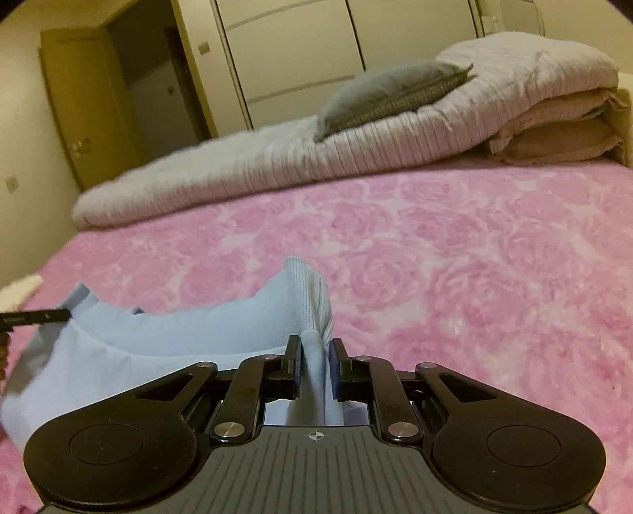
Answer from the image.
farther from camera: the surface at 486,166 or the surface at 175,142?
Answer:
The surface at 175,142 is deeper.
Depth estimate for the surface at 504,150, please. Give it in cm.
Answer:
That's 48.0 centimeters.
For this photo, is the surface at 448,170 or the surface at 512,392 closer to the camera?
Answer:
The surface at 512,392.
